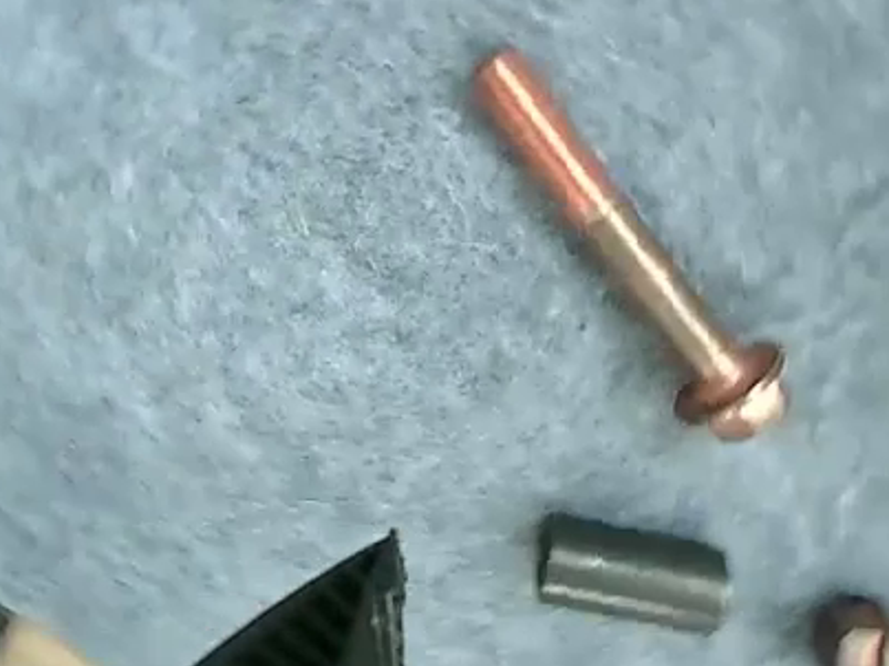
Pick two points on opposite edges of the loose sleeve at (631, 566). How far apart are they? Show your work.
Real size: about 1.7 cm
Edge pixels: (622, 616), (639, 530)
Size in the image = sqrt((639 - 622)^2 + (616 - 530)^2) = 88 px
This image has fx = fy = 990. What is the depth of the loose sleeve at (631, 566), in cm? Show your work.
Depth = focal length * real size / size in the image = 990 * 1.7 / 88 = 19.1 cm
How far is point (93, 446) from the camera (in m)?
0.199
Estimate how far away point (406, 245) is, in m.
0.173
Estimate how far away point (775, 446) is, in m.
0.183
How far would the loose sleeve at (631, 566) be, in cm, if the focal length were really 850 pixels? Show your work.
Depth = focal length * real size / size in the image = 850 * 1.7 / 88 = 16.4 cm
